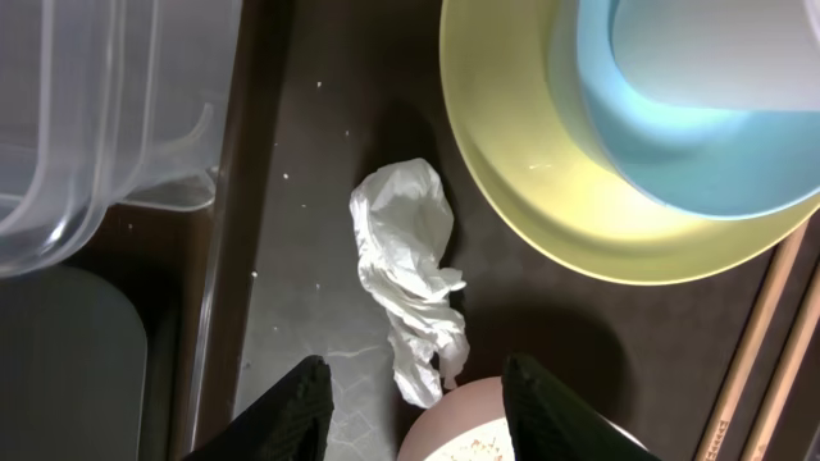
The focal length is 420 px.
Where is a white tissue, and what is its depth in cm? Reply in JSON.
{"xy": [400, 209], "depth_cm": 15.0}
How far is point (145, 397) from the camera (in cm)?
18.2
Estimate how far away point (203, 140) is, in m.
0.162
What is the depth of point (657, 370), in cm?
20.5
